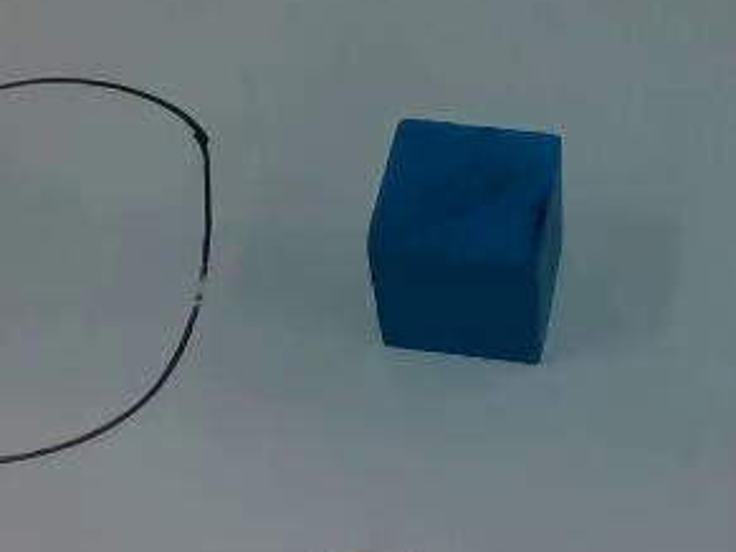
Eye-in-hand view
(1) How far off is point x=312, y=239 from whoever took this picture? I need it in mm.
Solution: around 502 mm
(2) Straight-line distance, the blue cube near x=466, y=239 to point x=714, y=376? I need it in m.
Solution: around 0.089 m
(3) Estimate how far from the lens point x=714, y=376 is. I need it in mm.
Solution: around 452 mm
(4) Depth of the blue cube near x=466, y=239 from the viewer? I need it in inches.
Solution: around 16.8 in
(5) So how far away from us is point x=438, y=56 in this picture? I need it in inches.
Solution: around 21.6 in
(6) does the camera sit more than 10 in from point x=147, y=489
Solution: yes
